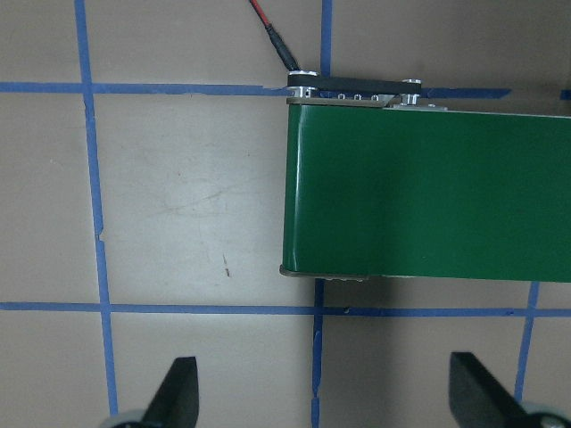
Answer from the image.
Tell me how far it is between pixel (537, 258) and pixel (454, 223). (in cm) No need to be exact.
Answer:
9cm
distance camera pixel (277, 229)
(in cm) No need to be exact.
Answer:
45cm
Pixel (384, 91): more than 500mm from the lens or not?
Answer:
no
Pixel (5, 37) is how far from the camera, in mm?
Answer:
404mm
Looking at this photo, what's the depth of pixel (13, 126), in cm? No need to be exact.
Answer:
42cm
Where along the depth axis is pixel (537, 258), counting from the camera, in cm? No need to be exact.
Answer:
38cm
